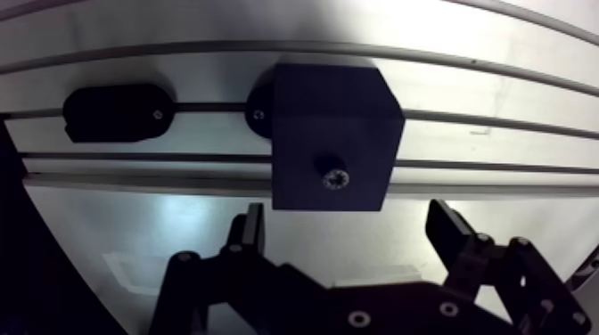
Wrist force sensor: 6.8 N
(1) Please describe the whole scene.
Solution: A dark gripper with two open fingers reaches in from the bottom of the view over a shiny, silvery surface with long grooves. In front of it is a dark, boxy block with a round metal fitting on its face, and a flatter black piece with a rounded end lies to the left.
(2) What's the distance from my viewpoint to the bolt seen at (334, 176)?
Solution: Approx. 20.2 centimetres.
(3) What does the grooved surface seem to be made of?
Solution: Bare metal, probably aluminium.
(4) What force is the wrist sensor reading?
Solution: The wrist force sensor reads 6.8 N.
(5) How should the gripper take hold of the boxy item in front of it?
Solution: Close the jaws on its opposite sides.
